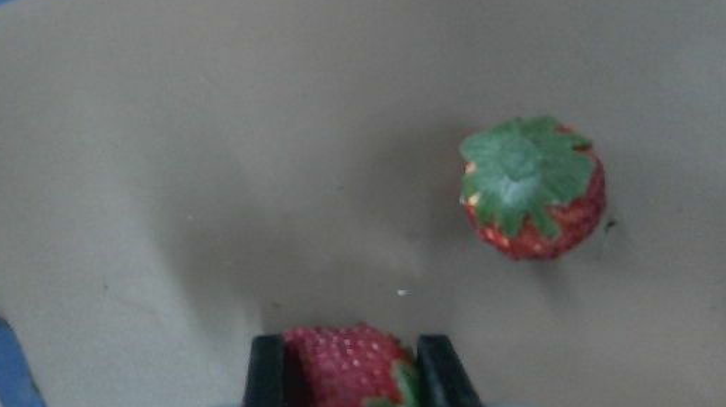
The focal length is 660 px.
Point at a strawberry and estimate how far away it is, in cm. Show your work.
Pixel: (534, 175)
Opposite edges: (462, 190), (603, 186)
Size in pixels = sqrt((603 - 462)**2 + (190 - 186)**2) = 141 px
Actual size ~ 2.9 cm
Distance = focal length * actual size / size in pixels = 660 * 2.9 / 141 = 13.6 cm
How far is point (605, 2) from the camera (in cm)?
16.2
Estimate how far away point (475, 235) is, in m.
0.165
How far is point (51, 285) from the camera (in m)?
0.156
